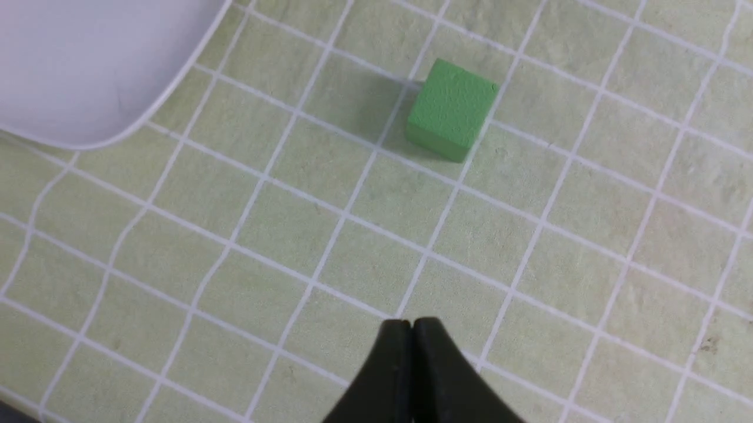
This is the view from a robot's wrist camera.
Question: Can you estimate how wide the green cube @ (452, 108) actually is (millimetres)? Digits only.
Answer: 35

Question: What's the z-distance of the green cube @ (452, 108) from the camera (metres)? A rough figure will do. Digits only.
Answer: 0.26

